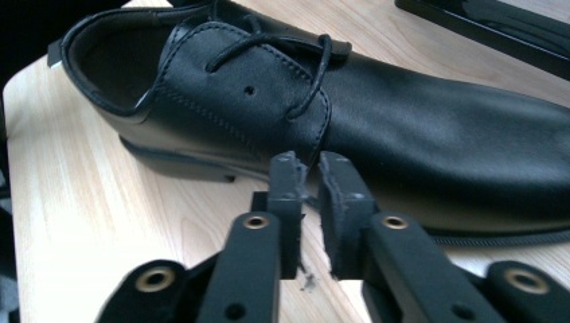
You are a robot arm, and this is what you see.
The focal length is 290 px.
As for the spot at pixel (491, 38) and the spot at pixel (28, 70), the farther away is the spot at pixel (28, 70).
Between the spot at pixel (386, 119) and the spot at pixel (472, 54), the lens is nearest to the spot at pixel (386, 119).
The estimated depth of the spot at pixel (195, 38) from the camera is 12 cm.
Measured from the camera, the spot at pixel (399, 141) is 12 cm away.
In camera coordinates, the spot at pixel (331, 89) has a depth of 12 cm.
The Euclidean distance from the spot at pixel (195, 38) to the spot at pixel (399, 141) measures 9 cm.
